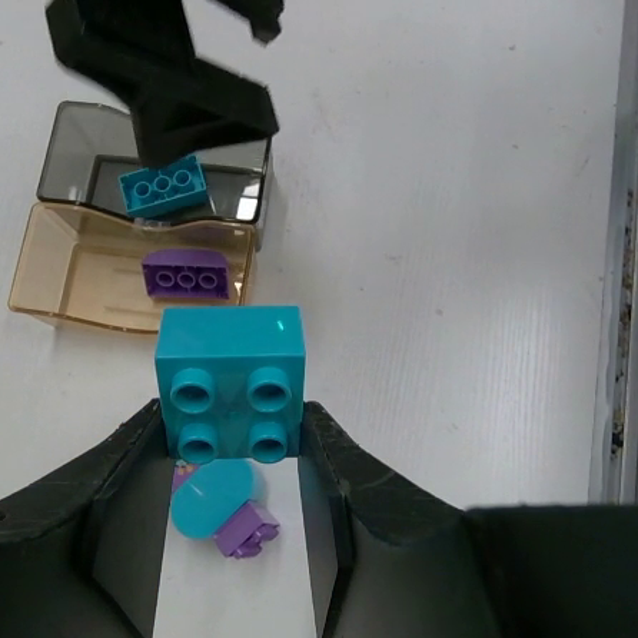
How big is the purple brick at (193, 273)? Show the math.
Real size: about 6.3 cm
Endpoints: (143, 273), (228, 273)
Apparent size = 228 - 143 = 85 px
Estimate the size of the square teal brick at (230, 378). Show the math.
Real size: about 3.5 cm
Endpoints: (230, 306), (230, 457)
Apparent size = 457 - 306 = 151 px
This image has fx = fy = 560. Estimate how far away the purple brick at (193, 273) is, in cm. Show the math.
Distance = focal length * real size / apparent size = 560 * 6.3 / 85 = 41.5 cm
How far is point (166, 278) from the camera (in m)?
0.416
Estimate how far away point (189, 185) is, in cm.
43.2
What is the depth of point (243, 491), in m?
0.361
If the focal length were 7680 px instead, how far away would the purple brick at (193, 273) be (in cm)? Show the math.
Distance = focal length * real size / apparent size = 7680 * 6.3 / 85 = 569.2 cm
